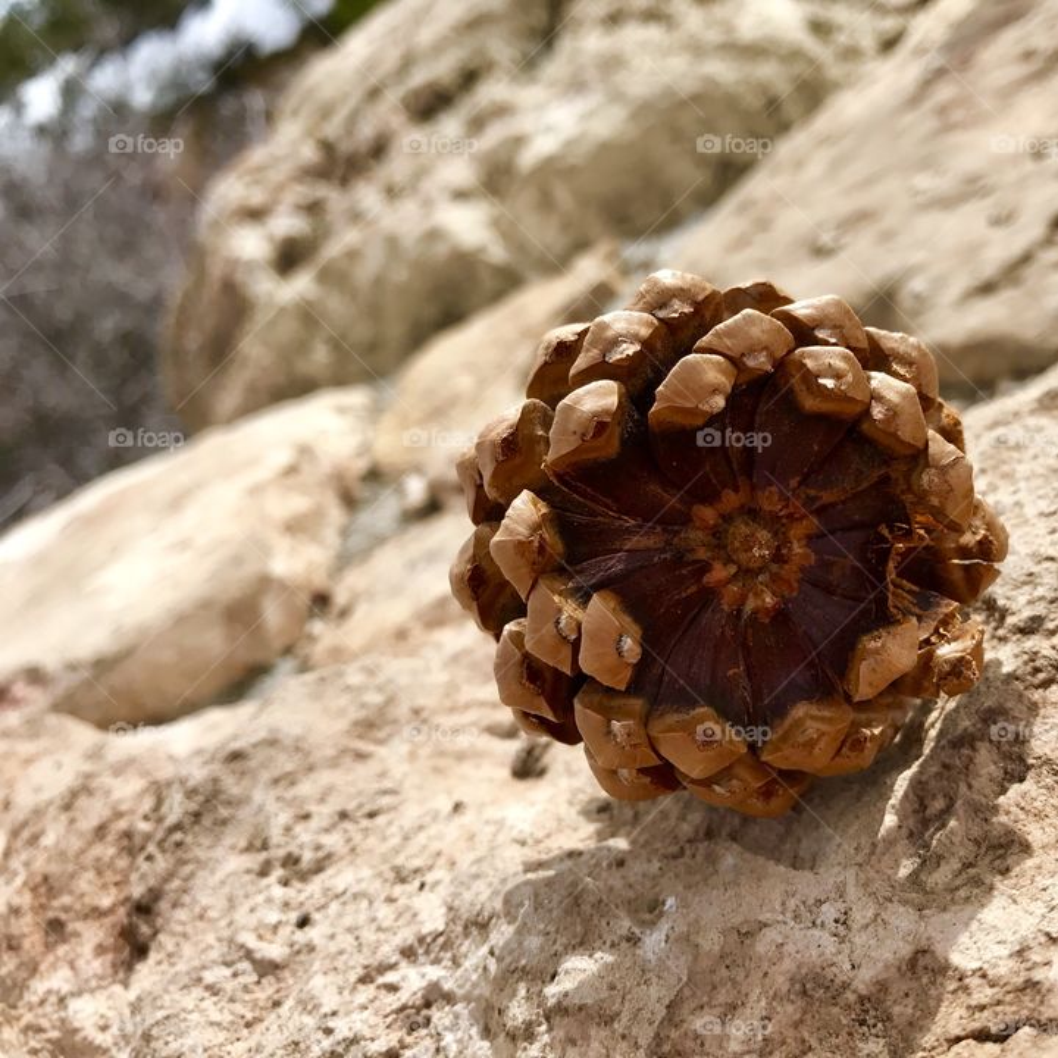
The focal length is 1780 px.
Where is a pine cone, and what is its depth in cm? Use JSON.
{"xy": [725, 541], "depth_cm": 23.3}
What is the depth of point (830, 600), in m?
0.232
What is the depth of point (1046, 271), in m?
0.300
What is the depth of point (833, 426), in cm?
23.3
